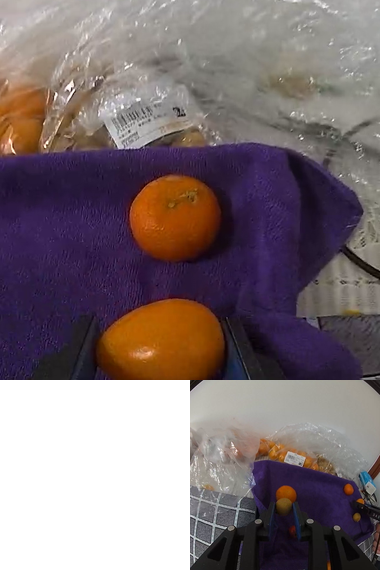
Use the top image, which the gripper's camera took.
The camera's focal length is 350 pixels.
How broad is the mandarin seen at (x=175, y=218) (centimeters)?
4 centimeters.
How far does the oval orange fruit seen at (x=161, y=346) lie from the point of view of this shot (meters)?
0.09 meters.
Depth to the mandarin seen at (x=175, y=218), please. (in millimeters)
148 millimeters.
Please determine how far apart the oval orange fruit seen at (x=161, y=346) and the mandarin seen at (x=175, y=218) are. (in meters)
0.07 meters.
